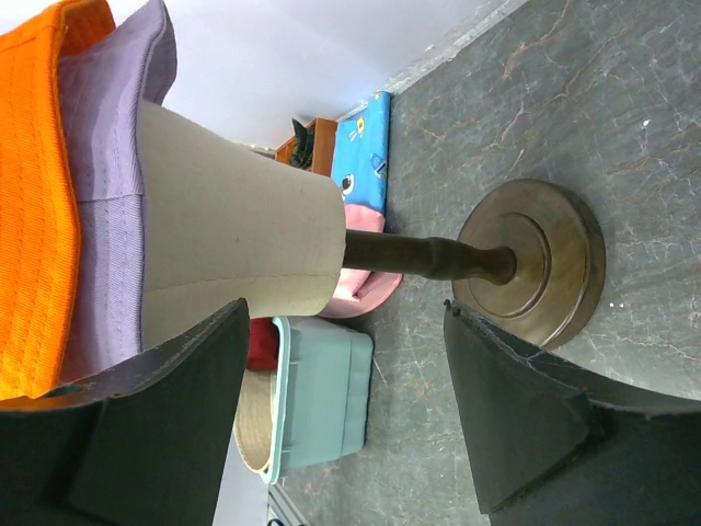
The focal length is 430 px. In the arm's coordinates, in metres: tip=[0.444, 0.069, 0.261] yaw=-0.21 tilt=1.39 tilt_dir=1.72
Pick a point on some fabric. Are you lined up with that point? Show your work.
Fabric: at (103, 81)
Going straight down, the gripper lands: right of the picture
Offset right in the picture ≈ -0.021 m
Offset up in the picture ≈ 0.078 m
Picture right, in the arm's axes = (cos(yaw), sin(yaw)) = (cos(-0.21), sin(-0.21)) = (0.978, -0.208)
Picture up, in the arm's axes = (-sin(yaw), cos(yaw)) = (0.208, 0.978)
Move = offset right × picture right + offset up × picture up = -0.021 × (0.978, -0.208) + 0.078 × (0.208, 0.978) = (-0.004, 0.081) m
New position = tip + move = (0.444, 0.069) + (-0.004, 0.081) = (0.440, 0.150) m
Distance to move = √((-0.004)² + 0.081²) = 0.081 m
Lined up (within 0.02 m)? 0.081 ≥ 0.02, so no
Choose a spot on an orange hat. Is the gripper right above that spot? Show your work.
Orange hat: at (39, 235)
Going straight down, the gripper lands: right of the picture
Offset right in the picture ≈ -0.029 m
Offset up in the picture ≈ 0.022 m
Picture right, in the arm's axes = (cos(yaw), sin(yaw)) = (cos(-0.21), sin(-0.21)) = (0.978, -0.208)
Picture up, in the arm's axes = (-sin(yaw), cos(yaw)) = (0.208, 0.978)
Move = offset right × picture right + offset up × picture up = -0.029 × (0.978, -0.208) + 0.022 × (0.208, 0.978) = (-0.024, 0.028) m
New position = tip + move = (0.444, 0.069) + (-0.024, 0.028) = (0.420, 0.097) m
Distance to move = √((-0.024)² + 0.028²) = 0.037 m
Lined up (within 0.02 m)? 0.037 ≥ 0.02, so no
